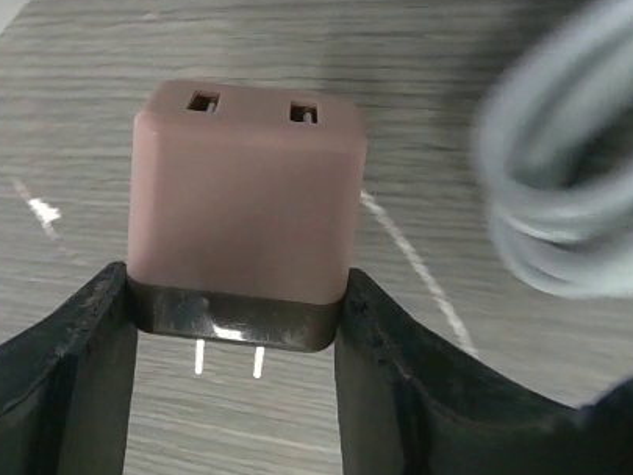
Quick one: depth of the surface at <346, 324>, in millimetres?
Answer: 120 millimetres
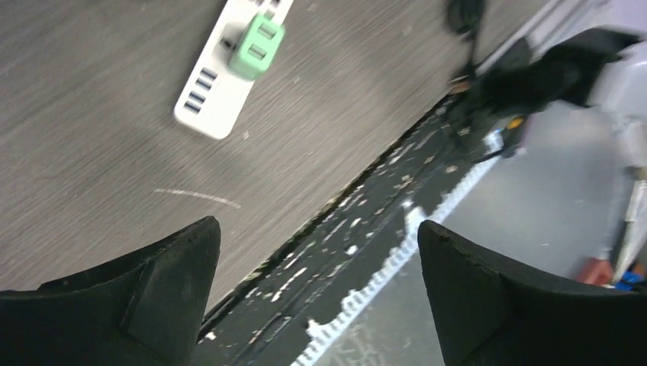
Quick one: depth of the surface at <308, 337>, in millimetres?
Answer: 380 millimetres
